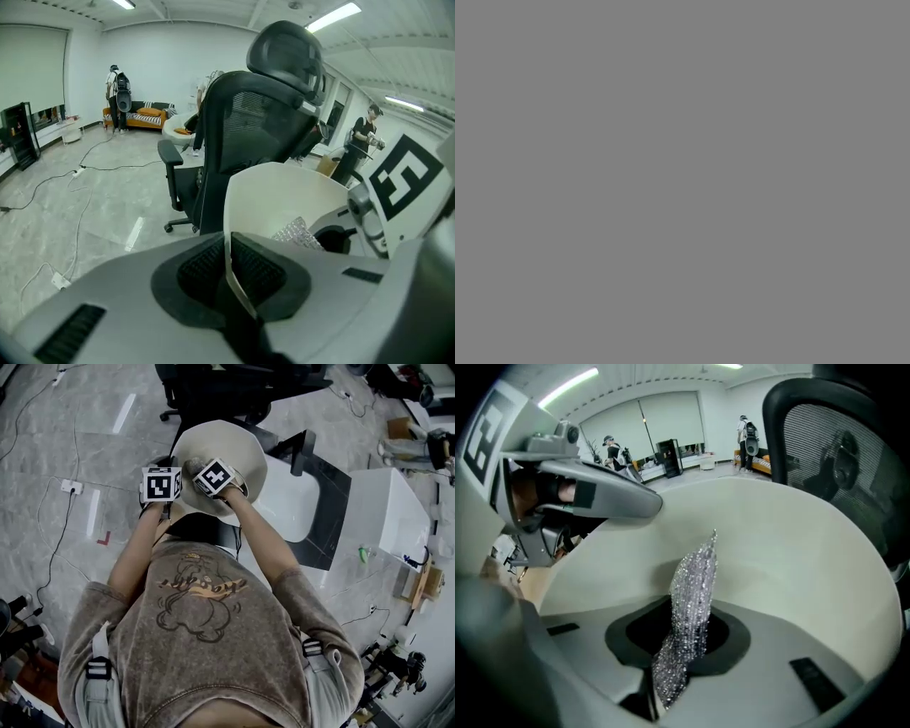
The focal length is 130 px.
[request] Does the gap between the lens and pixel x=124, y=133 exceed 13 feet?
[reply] No
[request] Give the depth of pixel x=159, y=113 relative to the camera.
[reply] Roughly 7.8 feet
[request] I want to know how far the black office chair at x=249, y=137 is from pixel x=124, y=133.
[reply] Roughly 10.4 feet
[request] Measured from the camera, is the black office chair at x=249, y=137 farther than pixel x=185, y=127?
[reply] No
